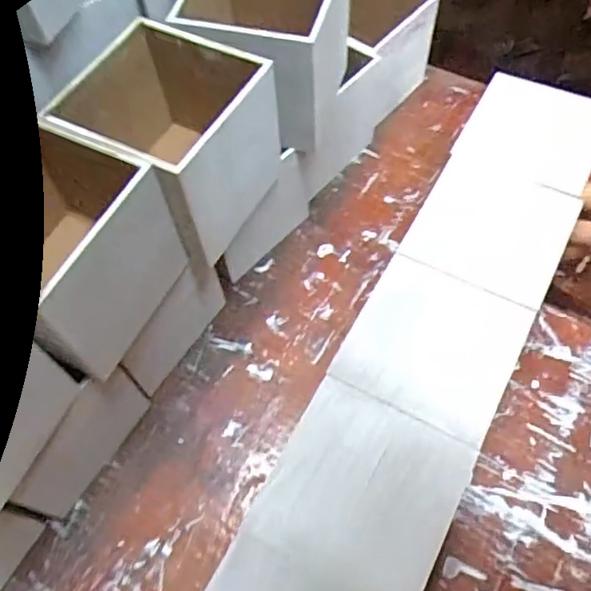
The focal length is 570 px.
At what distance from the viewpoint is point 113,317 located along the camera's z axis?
415 millimetres

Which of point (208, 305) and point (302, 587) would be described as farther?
point (208, 305)

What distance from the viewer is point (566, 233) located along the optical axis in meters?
0.436

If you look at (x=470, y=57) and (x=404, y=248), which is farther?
(x=470, y=57)

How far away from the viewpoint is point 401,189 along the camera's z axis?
0.601 metres

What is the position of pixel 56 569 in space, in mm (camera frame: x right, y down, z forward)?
(-183, 209, 432)

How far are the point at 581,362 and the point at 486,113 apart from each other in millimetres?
232

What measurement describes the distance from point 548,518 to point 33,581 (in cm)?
39.4

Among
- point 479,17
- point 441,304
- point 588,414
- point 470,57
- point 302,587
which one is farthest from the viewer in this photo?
point 470,57

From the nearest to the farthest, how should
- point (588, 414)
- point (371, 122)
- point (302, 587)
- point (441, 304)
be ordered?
1. point (302, 587)
2. point (441, 304)
3. point (588, 414)
4. point (371, 122)

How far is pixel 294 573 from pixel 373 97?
1.433ft

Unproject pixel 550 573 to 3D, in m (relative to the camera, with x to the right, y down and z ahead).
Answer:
(0.188, 0.204, 0.416)

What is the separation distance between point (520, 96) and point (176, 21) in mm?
298

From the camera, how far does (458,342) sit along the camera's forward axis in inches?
15.36

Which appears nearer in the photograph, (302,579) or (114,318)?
(302,579)

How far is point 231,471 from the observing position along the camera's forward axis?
464 millimetres

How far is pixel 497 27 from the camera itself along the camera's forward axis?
2.290ft

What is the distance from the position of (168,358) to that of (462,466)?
0.273 metres

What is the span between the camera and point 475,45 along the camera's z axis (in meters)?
0.759

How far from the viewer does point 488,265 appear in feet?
1.381

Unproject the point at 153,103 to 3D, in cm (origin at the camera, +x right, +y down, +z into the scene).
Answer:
(-11.0, -14.9, 43.9)

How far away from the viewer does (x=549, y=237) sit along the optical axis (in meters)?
0.431

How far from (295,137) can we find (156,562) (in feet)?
1.164
